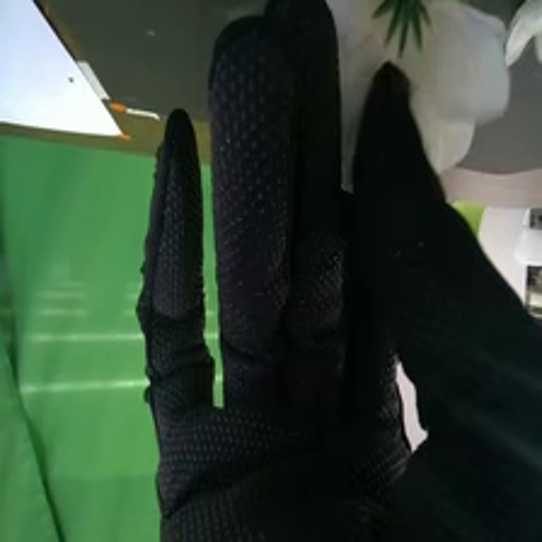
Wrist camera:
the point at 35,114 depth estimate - 232 mm
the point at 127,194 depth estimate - 1068 mm
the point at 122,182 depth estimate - 1063 mm
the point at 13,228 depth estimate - 988 mm
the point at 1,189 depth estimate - 975 mm
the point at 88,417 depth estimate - 1077 mm
